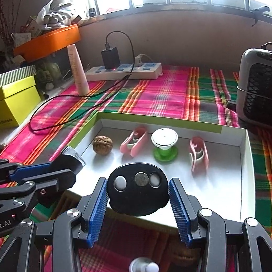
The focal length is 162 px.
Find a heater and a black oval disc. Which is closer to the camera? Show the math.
Heater: at (269, 94), depth ≈ 18.1 cm
Black oval disc: at (137, 191), depth ≈ 11.3 cm
Comparison: 11.3 < 18.1
Closer: black oval disc
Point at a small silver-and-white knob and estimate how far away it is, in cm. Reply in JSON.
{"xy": [143, 269], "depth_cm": 10.9}
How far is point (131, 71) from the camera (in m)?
0.421
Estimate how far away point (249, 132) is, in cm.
22.6
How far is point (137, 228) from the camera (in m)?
0.158
